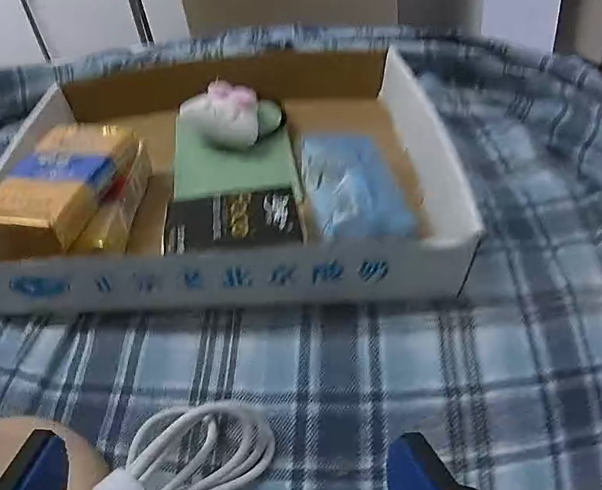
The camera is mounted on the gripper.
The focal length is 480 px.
Estimate the camera's range to the surface at [568, 473]. -> Roughly 0.154 metres.
Give an estimate of the distance between the surface at [568, 473] and the surface at [225, 323]. -> Roughly 0.161 metres.
Distance from the surface at [596, 320] to the surface at [215, 188]? -> Roughly 0.212 metres.
Give me the depth of the surface at [215, 188]. -> Roughly 0.264 metres.
